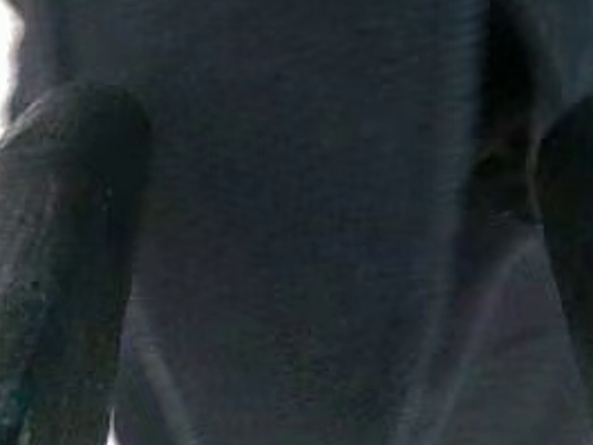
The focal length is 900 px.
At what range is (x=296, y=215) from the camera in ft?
0.34

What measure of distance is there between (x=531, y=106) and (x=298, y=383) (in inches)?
1.86

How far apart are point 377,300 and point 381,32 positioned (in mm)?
35

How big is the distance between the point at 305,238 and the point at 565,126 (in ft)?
0.11

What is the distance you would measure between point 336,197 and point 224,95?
17 millimetres

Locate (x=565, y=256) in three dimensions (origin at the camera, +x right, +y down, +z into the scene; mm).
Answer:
(27, 3, 91)

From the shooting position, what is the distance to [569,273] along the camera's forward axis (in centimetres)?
9.0

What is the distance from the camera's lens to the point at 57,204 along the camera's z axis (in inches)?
2.82

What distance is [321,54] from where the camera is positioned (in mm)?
92

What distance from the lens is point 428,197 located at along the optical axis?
0.10 metres

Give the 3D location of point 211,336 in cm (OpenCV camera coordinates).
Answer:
(-1.1, 1.5, 12.0)

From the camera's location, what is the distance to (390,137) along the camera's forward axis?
0.10m

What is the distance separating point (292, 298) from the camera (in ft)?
0.37

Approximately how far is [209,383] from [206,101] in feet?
0.14

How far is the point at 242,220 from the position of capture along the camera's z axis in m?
0.11

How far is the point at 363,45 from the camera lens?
89mm

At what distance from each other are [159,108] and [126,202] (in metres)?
0.02

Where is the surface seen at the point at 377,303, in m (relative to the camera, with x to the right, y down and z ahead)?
(0.009, 0.009, 0.108)
